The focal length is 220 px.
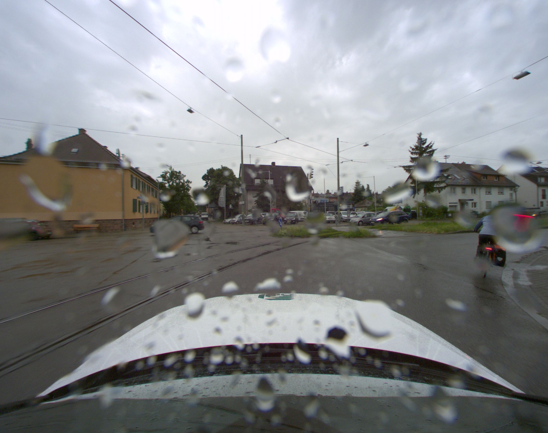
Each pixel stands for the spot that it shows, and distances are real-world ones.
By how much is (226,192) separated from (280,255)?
3612 cm

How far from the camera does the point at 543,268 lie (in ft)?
19.3

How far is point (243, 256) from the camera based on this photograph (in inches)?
296

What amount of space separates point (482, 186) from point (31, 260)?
62.4 metres

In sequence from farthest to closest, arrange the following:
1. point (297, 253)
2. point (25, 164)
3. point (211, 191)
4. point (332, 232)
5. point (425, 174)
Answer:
1. point (211, 191)
2. point (425, 174)
3. point (25, 164)
4. point (332, 232)
5. point (297, 253)

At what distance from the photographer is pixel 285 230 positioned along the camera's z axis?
46.7 ft

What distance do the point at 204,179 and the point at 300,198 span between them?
2265 centimetres

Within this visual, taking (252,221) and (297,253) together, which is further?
(252,221)

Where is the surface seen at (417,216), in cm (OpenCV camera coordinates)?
(2618, 6, 3955)

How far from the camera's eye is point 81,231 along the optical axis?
2156cm

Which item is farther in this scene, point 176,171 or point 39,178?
point 176,171

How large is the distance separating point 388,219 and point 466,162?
43266 mm

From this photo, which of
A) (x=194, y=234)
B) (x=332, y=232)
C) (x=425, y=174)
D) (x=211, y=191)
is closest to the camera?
(x=332, y=232)

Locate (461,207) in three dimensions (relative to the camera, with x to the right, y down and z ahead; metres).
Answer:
(36.19, -1.65, 41.86)

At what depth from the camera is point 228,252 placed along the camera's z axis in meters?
8.48

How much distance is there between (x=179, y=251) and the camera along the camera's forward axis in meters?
8.79

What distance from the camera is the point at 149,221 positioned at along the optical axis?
108ft

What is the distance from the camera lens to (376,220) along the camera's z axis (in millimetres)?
23409

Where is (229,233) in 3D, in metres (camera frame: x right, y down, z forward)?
(-3.41, 1.29, 16.65)

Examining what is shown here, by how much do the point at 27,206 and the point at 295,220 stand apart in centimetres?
2810

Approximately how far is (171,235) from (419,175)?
131ft

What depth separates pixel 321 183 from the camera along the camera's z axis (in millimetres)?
24807

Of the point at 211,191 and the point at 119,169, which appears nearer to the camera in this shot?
the point at 119,169
